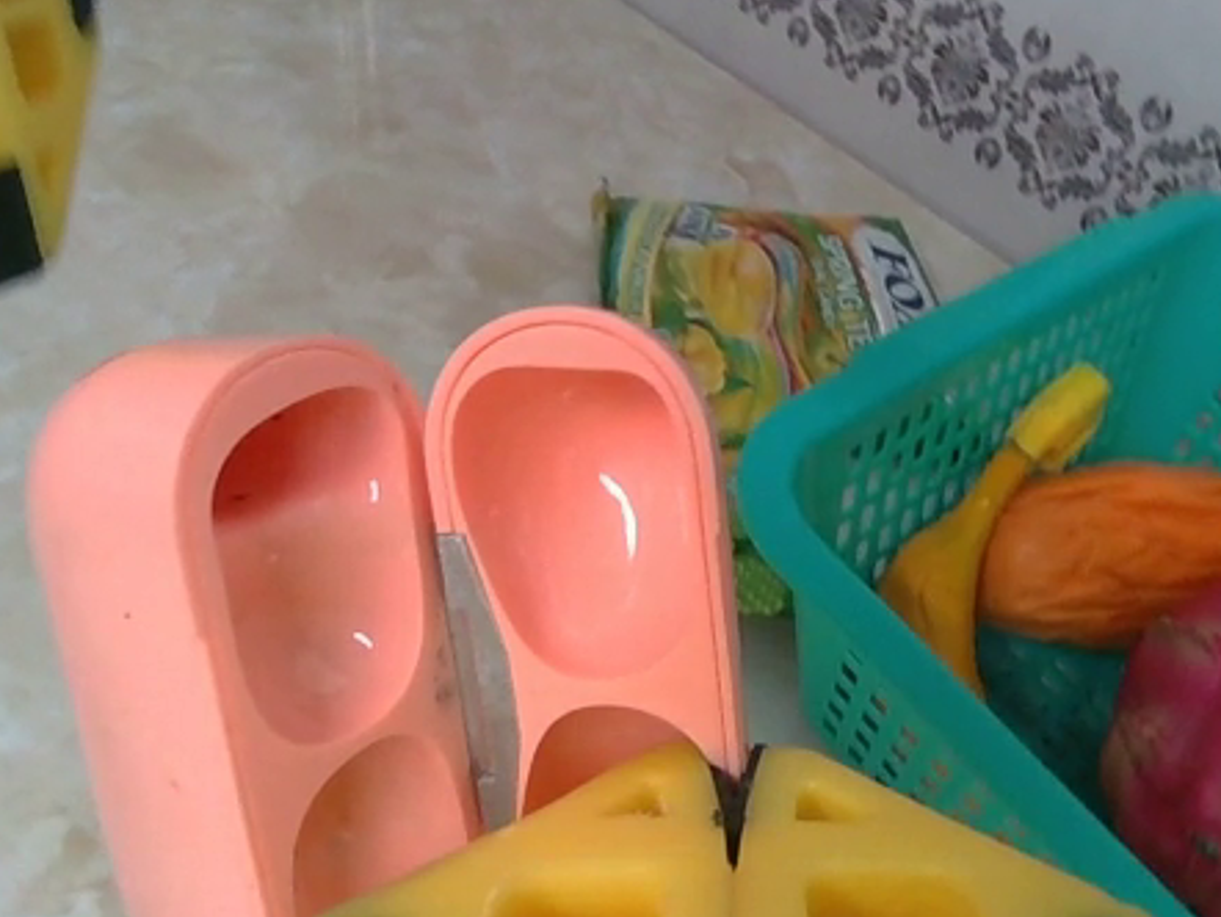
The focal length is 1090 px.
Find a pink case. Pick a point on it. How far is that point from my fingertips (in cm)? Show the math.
Where the fingertips would meet: pixel (740, 811), depth ≈ 9.3 cm
Pink case: pixel (238, 498), depth ≈ 7.8 cm
Ahead = object depth - fingertip depth = 7.8 - 9.3 = -1.5 cm
Right of the fingertips ≈ -3.6 cm
Down from the fingertips ≈ -2.8 cm
Total distance = √(ahead² + right² + down²) = √((-1.5)² + (-3.6)² + (-2.8)²) = 4.8 cm
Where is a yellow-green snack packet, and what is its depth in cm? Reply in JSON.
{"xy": [766, 299], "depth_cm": 42.4}
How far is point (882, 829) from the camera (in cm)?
7.5
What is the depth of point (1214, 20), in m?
0.417
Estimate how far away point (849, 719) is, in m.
0.293
